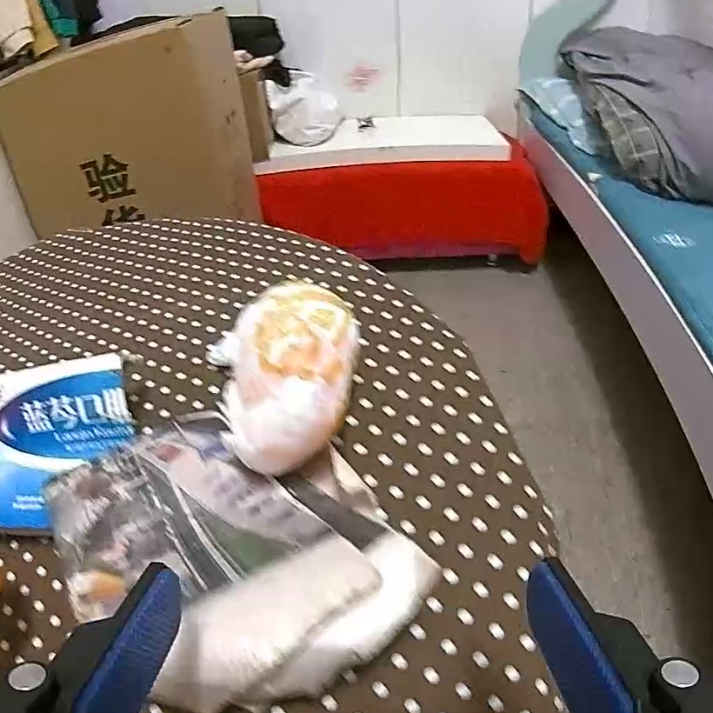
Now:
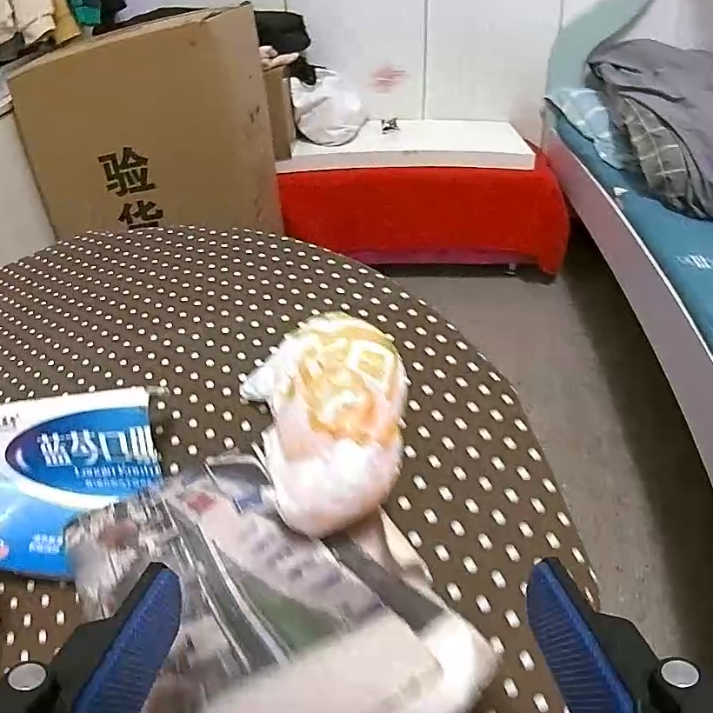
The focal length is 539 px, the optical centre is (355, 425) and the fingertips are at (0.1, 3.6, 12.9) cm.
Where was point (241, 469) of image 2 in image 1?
[206, 424]
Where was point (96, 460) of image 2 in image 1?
[75, 424]
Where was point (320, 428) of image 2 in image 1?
[269, 368]
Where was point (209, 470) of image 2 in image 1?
[177, 426]
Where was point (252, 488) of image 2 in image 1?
[216, 438]
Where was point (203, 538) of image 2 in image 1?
[170, 484]
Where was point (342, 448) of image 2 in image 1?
[289, 384]
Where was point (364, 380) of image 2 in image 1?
[312, 328]
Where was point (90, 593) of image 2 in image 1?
[66, 538]
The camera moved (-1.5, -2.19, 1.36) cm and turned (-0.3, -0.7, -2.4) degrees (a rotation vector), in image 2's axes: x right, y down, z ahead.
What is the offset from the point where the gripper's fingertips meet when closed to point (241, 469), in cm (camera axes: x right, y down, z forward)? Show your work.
In image 1: (206, 424)
Lens distortion: small
With the camera's turn undone = (206, 424) rotated by (0.3, 0.7, 2.4) degrees = (213, 415)
Shift in y = 415 - 469 = -54 px
Pixels from centre = 415 - 425 = -10 px
Depth = (focal length * move down - pixels from centre * move ahead) / shift = (539 * (-2.19) - (-10) * 1.36) / (-54) = (-1180.41 - (-13.6)) / (-54) = -1166.81 / (-54) = 21.6 cm
Right of the camera = (x - centre x) * depth / focal length = (241 - 355) * 21.6 / 539 = -4.6 cm
Down from the camera = (y - centre y) * depth / focal length = (469 - 425) * 21.6 / 539 = 1.8 cm
From the fingertips = (right, down, depth) - fingertips = (-4.6, 1.8, 21.6) - (0.1, 3.6, 12.9) = (-4.7, -1.8, 8.7) cm
Would closing now pinch that exact spot? no
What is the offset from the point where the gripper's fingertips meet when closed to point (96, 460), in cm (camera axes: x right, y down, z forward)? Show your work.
In image 1: (75, 424)
Lens distortion: too large to triangulate
Estimated depth ≈ 21.0 cm
Right of the camera ≈ -11.0 cm
Down from the camera ≈ 1.5 cm
From the fingertips = (right, down, depth) - fingertips = (-11.0, 1.5, 21.0) - (0.1, 3.6, 12.9) = (-11.1, -2.1, 8.1) cm
Would closing now pinch that exact spot? no
